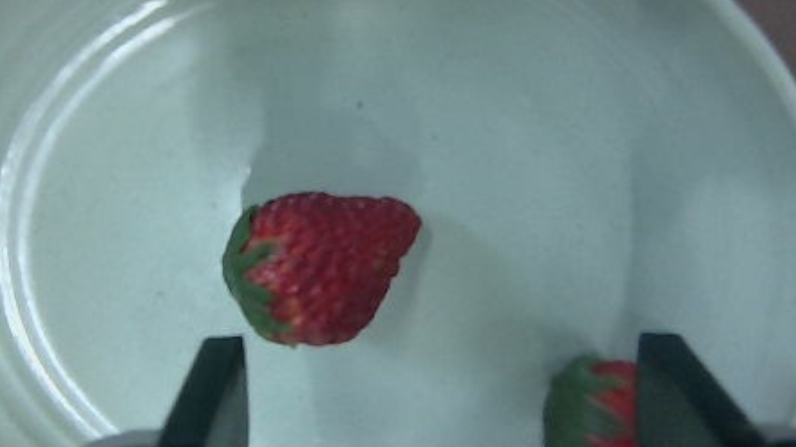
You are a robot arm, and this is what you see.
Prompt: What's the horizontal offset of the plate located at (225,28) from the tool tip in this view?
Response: Left by 39 mm

